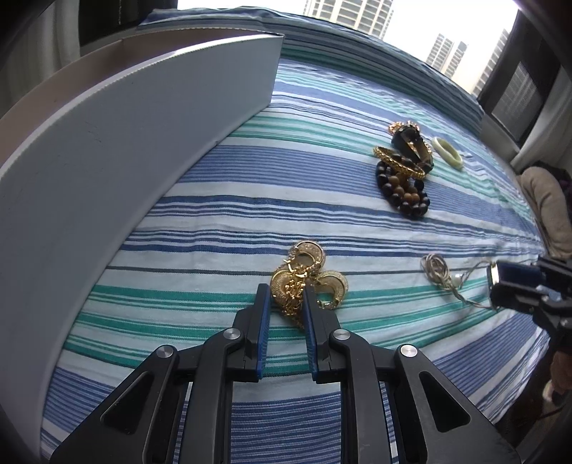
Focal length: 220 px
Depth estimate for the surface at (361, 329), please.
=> Around 12.6 centimeters
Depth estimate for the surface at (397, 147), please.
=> Around 25.1 centimeters
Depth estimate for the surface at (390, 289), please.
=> Around 14.5 centimeters
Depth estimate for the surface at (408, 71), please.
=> Around 43.8 centimeters
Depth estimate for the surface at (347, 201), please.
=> Around 18.1 centimeters
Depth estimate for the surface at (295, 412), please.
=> Around 9.3 centimeters
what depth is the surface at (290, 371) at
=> Around 10.6 centimeters
